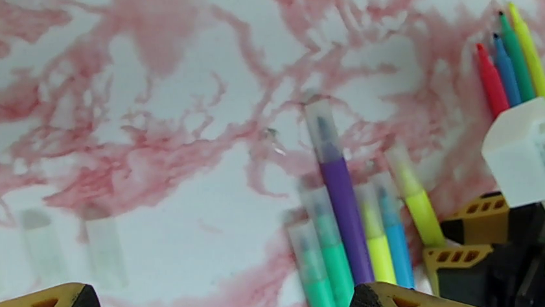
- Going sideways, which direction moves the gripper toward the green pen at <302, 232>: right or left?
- right
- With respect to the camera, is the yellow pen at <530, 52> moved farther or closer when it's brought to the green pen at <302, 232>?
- closer
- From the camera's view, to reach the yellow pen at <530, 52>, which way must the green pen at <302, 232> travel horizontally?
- right
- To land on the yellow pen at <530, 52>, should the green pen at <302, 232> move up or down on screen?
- up
